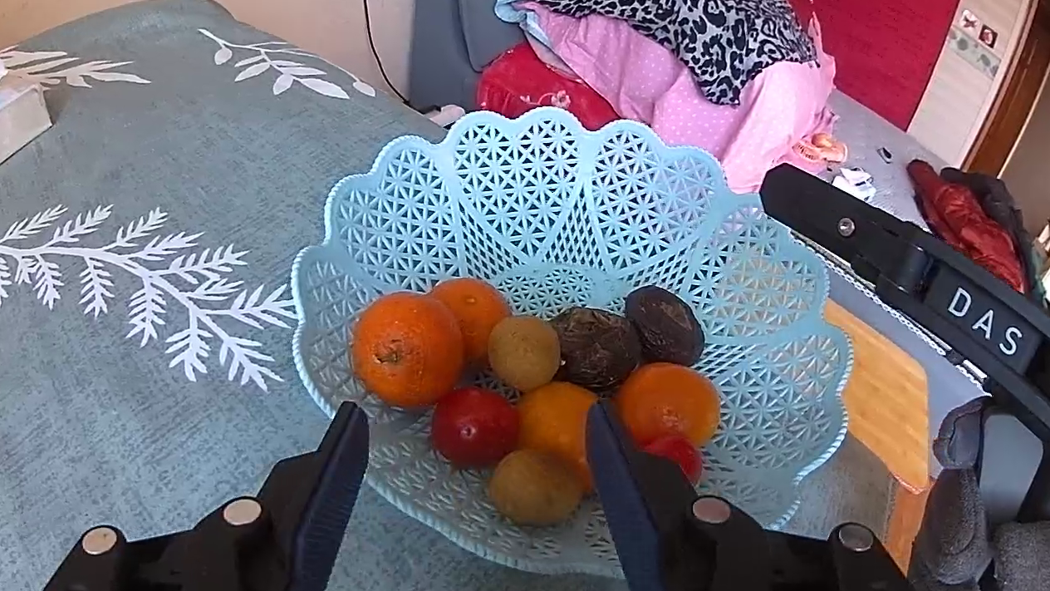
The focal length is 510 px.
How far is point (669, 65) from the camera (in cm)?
105.5
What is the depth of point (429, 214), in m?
0.240
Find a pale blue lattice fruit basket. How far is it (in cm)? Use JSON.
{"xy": [539, 207], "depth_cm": 25.9}
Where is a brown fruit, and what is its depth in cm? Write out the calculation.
Position in the image: (525, 346)
Edge pixels: (524, 317), (524, 391)
Apparent size = 391 − 317 = 74 px
Actual size ≈ 2.6 cm
Distance = focal length × actual size / apparent size = 510 × 2.6 / 74 = 17.9 cm
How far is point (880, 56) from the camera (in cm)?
216.4
